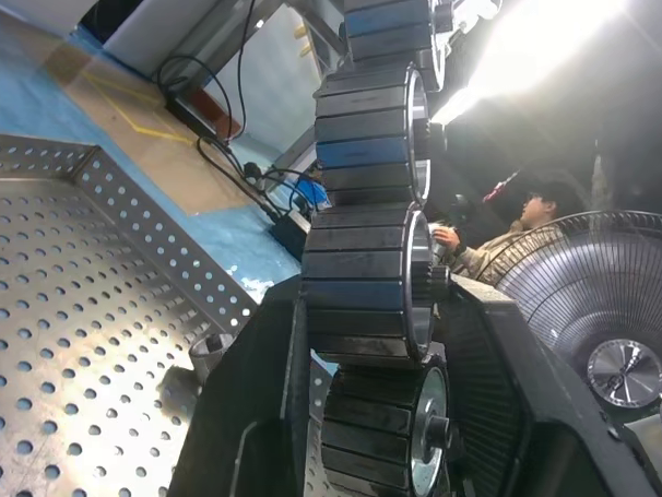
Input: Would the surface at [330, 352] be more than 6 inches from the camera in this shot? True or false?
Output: False.
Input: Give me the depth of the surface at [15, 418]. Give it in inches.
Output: 6.6
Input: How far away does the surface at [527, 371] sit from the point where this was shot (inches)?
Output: 2.5
